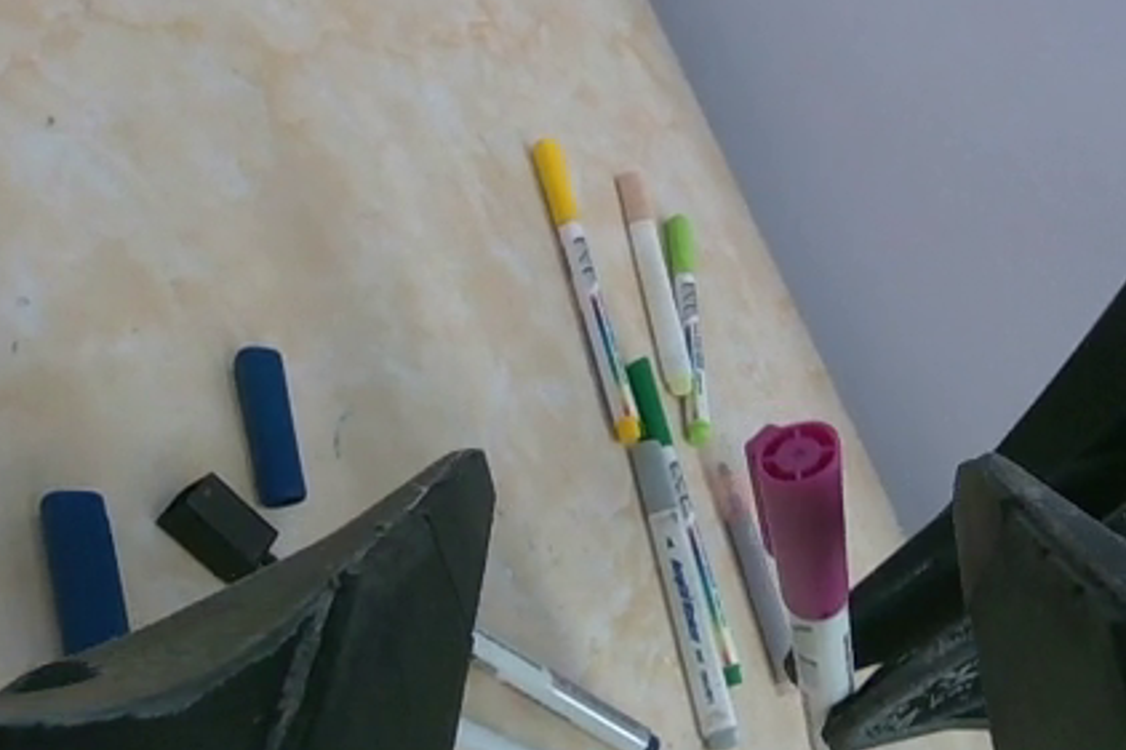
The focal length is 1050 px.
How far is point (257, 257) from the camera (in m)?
0.30
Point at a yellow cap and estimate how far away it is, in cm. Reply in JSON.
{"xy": [548, 156], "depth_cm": 46.4}
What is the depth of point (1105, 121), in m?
0.65
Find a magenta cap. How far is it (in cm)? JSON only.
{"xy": [791, 460], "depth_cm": 14.1}
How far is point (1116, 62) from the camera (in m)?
0.65
